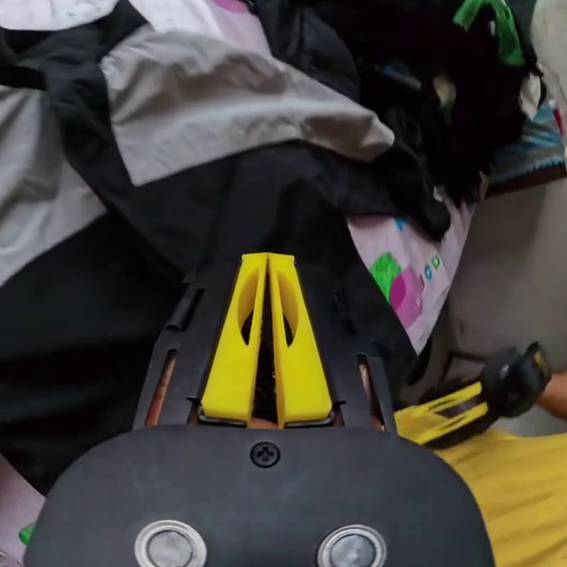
is pixel <432, 259> behind pixel <112, 254> depth-wise yes
how far is pixel <112, 254> from pixel <128, 311> in real life
Use centimetres. 6.2
What's the depth of pixel <97, 115> in this frame (centimetres)? 19.5
Between pixel <128, 311> and pixel <321, 483>, which is further from where the shot was taken? pixel <128, 311>
